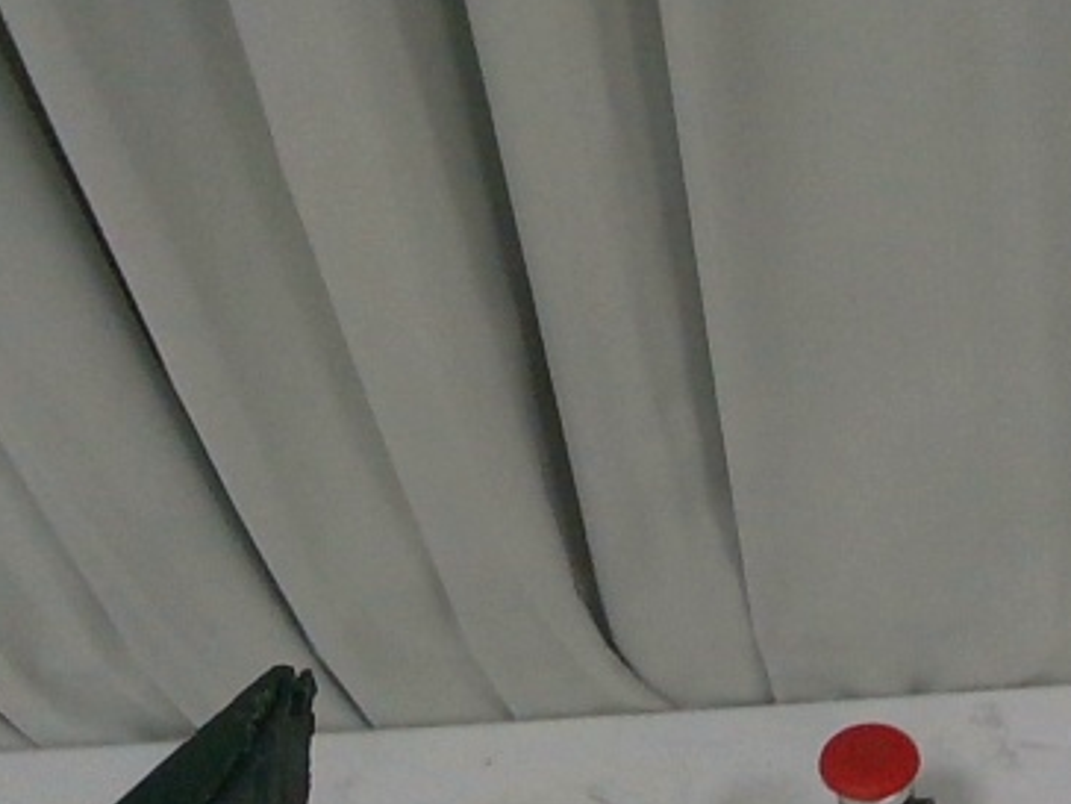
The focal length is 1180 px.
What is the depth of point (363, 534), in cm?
57.5
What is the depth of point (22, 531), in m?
0.63
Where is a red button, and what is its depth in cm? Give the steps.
Position in the image: (869, 761)
Edges: (819, 762), (919, 762)
Apparent span = 919 - 819 = 100 px
Real span ≈ 3.9 cm
Distance = focal length × real span / apparent span = 1180 × 3.9 / 100 = 46.0 cm
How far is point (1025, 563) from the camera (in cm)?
52.2
